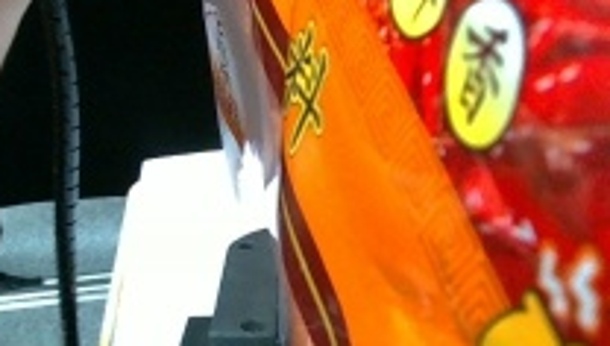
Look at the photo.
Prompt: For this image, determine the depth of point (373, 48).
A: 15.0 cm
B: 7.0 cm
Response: B

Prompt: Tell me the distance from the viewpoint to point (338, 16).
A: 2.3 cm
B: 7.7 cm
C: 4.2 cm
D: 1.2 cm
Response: B

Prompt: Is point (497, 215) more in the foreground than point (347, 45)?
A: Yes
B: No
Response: A

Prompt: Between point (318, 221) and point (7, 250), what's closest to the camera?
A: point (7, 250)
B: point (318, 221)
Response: B

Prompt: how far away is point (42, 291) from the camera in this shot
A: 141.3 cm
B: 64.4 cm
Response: A

